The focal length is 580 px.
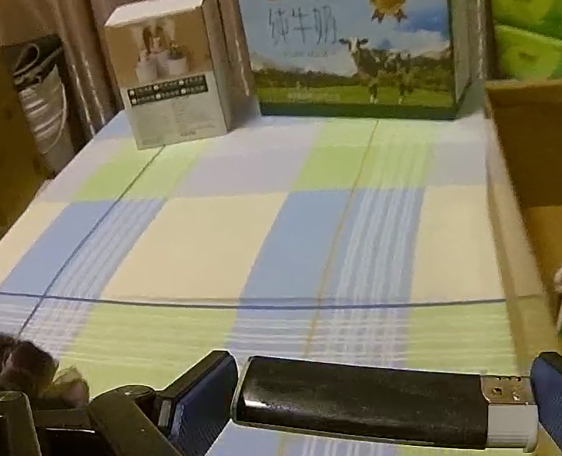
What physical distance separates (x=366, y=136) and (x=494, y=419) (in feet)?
1.97

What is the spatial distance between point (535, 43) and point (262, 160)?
0.39m

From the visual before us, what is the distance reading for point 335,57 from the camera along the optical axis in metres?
0.70

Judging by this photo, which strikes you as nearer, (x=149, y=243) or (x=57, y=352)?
(x=57, y=352)

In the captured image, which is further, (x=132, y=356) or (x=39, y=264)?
(x=39, y=264)

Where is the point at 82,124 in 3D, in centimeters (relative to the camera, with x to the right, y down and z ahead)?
(-66.3, -33.4, 182.5)

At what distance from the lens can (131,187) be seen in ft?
2.33

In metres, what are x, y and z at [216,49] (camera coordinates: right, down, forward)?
(-0.087, -0.226, 0.720)

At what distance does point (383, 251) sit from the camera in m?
0.51

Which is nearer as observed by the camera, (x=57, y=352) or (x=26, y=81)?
(x=57, y=352)

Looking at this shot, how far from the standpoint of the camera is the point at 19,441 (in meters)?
0.07

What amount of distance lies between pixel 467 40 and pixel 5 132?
3.923ft

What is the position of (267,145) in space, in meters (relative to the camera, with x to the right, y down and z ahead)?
(-0.018, -0.102, 0.726)

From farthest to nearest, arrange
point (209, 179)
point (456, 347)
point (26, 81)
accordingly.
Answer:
point (26, 81)
point (209, 179)
point (456, 347)

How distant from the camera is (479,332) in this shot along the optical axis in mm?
407

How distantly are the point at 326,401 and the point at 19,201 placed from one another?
1.49 metres

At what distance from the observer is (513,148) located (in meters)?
0.48

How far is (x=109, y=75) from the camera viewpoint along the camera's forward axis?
69.83 inches

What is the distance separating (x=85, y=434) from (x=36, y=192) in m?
1.60

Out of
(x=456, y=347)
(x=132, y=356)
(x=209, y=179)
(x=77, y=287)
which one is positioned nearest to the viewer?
(x=456, y=347)

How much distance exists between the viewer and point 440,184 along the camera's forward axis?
0.58 metres

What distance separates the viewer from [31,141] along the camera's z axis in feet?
5.06

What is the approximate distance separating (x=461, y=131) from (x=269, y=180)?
235 millimetres
